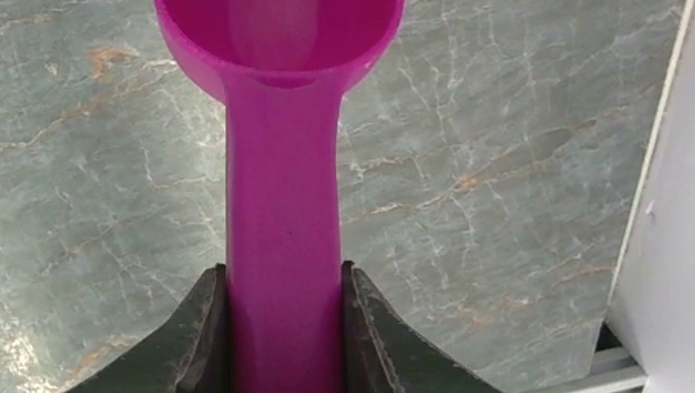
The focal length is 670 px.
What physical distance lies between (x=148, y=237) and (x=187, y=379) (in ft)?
0.762

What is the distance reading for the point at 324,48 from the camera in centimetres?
13.1

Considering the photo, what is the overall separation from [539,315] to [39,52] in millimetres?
312

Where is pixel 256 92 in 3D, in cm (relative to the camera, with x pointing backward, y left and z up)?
(-12.3, 1.7, 1.9)

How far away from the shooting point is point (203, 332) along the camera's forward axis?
102 mm

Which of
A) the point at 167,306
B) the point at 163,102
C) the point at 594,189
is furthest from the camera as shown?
the point at 594,189

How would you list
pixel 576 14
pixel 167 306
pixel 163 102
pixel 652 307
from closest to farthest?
pixel 163 102 < pixel 576 14 < pixel 167 306 < pixel 652 307

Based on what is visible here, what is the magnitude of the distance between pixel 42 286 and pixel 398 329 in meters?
0.249

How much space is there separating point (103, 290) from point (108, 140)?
8.2 centimetres

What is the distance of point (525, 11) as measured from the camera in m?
0.295

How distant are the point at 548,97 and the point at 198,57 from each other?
0.235m

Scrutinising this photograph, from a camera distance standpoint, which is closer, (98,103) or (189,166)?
(98,103)

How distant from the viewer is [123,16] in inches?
9.75

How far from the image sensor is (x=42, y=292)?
303 mm

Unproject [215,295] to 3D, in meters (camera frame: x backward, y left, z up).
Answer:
(-0.122, 0.025, -0.018)

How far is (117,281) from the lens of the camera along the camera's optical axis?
1.025ft

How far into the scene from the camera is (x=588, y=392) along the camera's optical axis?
46.7 centimetres

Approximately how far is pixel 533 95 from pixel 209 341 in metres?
0.256

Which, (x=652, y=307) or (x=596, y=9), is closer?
(x=596, y=9)

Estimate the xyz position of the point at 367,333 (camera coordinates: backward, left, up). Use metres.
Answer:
(-0.103, -0.003, -0.021)

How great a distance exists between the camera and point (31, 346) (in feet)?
1.044

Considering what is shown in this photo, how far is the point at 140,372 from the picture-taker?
0.086 metres

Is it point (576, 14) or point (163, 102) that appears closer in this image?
point (163, 102)
